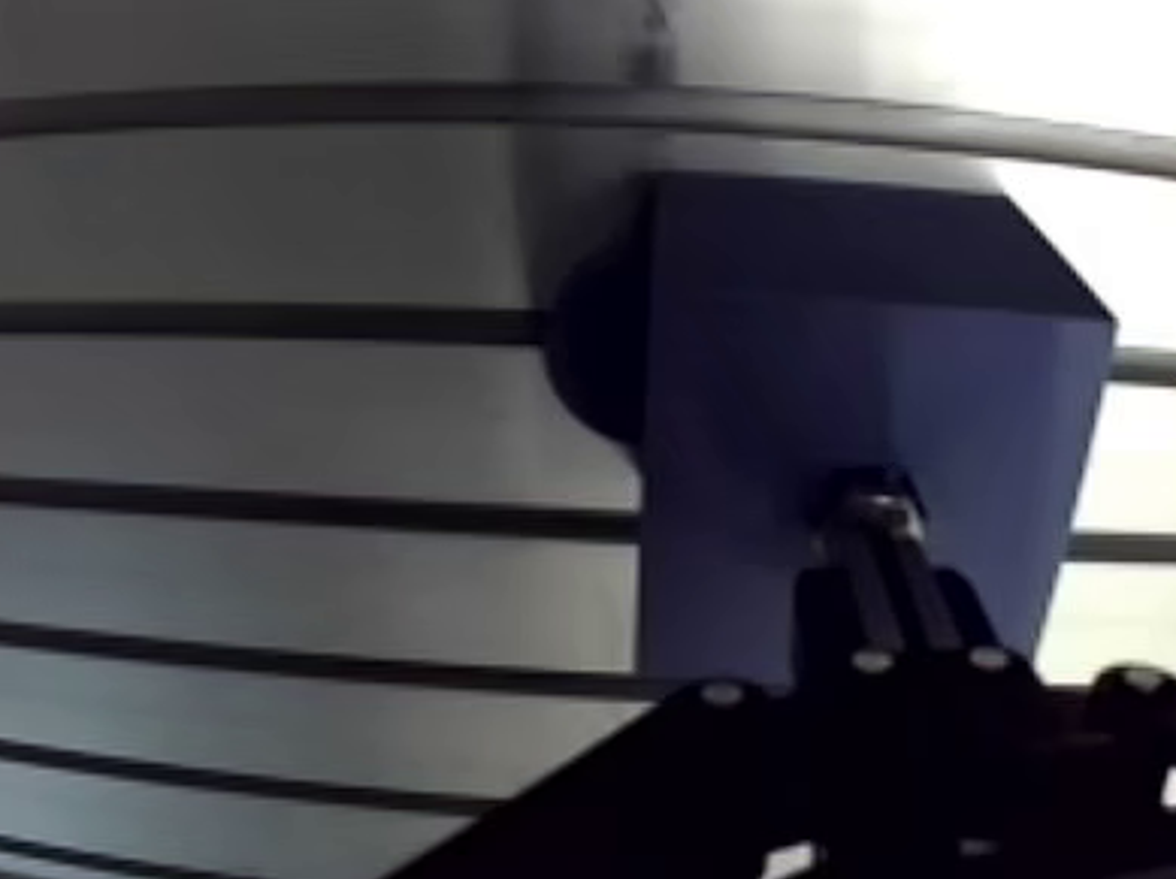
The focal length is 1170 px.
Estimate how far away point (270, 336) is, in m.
0.253
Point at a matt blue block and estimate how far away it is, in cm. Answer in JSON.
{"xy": [878, 327], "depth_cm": 17.5}
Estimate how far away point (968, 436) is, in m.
0.182
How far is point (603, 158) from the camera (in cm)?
23.1
